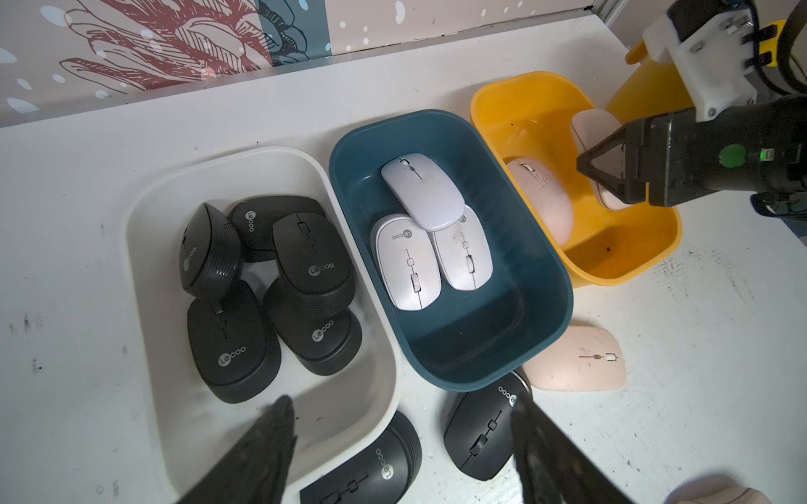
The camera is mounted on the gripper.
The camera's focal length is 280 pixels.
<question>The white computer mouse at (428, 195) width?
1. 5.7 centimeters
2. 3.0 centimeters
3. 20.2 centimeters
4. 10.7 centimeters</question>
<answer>1</answer>
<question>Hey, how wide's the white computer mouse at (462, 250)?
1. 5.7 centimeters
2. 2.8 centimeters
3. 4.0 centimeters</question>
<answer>1</answer>
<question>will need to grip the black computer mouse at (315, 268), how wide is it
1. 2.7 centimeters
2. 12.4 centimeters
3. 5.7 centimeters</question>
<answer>3</answer>
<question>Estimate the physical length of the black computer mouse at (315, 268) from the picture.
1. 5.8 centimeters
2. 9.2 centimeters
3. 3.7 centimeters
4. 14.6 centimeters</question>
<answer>2</answer>
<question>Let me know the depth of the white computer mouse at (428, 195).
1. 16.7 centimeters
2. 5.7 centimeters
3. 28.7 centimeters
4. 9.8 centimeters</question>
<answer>3</answer>
